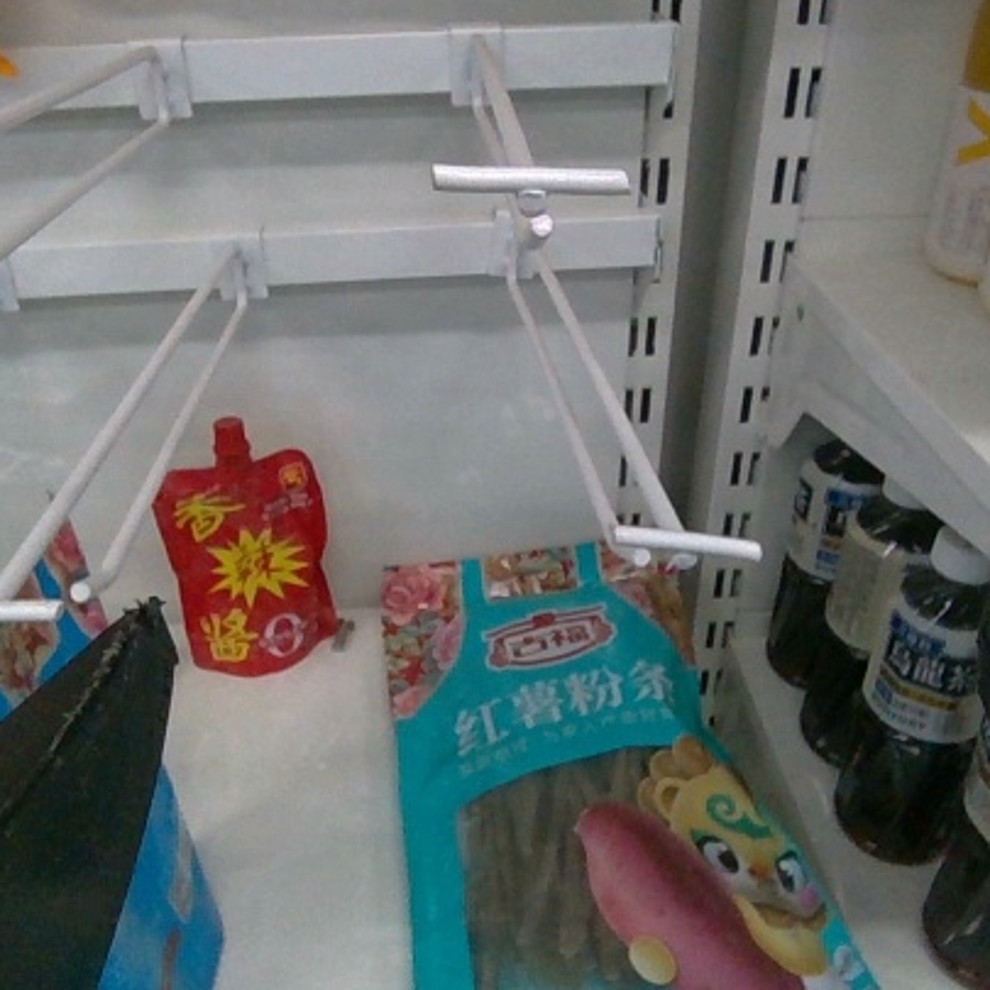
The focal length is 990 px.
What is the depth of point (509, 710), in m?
0.541
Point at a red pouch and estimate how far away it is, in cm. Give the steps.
Pixel: (245, 524)
Endpoints: (173, 565), (326, 524)
Apparent span = sqrt((326 - 173)**2 + (565 - 524)**2) = 158 px
Physical span ~ 9.2 cm
Distance = focal length * physical span / apparent span = 990 * 9.2 / 158 = 57.6 cm
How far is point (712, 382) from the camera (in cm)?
64.6
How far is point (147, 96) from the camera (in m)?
0.461
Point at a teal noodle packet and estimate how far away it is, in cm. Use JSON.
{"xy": [592, 849], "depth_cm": 45.2}
